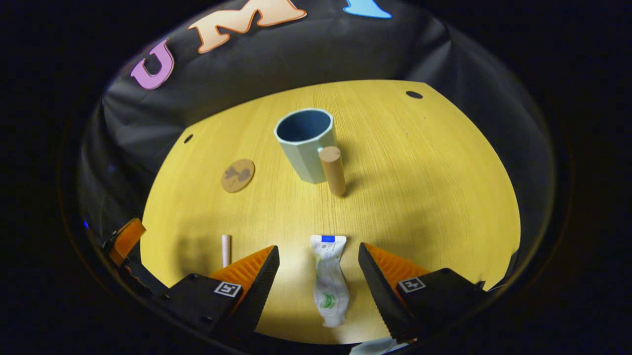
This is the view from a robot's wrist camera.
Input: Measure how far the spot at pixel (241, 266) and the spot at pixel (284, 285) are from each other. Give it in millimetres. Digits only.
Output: 106
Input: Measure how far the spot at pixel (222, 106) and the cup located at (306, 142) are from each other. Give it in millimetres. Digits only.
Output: 585
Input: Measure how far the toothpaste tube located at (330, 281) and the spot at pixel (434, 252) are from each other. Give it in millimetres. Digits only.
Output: 139
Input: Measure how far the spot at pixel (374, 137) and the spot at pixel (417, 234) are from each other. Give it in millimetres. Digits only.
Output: 197
